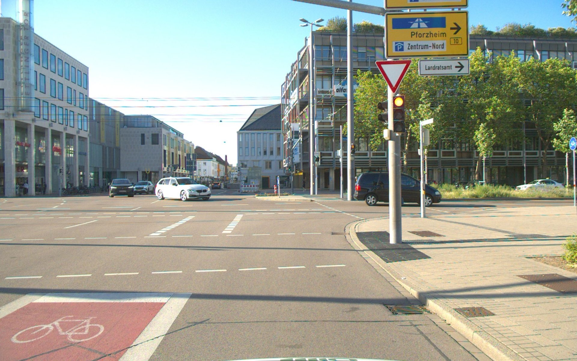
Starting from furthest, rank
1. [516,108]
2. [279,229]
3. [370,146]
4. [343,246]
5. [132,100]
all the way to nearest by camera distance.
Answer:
[370,146] → [516,108] → [132,100] → [279,229] → [343,246]

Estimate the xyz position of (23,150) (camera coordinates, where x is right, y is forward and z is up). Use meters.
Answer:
(-38.49, 69.38, 3.73)

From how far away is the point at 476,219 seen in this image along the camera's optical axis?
1697 centimetres

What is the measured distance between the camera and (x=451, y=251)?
961 centimetres

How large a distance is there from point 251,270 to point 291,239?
397 cm

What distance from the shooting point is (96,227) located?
1518 cm

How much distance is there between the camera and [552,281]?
6.77m

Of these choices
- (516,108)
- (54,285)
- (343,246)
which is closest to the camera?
(54,285)

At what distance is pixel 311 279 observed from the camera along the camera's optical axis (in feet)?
24.5

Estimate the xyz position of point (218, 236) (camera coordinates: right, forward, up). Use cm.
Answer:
(-197, 1274, -146)

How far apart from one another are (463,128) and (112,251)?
173 ft

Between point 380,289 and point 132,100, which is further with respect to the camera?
point 132,100

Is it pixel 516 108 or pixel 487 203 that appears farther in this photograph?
pixel 516 108

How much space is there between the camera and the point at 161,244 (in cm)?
1120

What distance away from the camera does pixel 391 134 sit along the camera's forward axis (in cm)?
6350

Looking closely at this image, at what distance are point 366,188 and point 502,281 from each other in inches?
735

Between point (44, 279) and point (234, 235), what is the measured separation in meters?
5.94

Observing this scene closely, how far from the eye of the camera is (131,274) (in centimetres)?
772

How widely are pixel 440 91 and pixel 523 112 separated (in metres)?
11.5

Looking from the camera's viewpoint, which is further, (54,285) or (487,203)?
(487,203)

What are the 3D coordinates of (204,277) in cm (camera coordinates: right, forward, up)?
(-137, 749, -146)

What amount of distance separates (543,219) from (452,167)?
53.6m

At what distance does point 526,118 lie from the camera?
205 feet
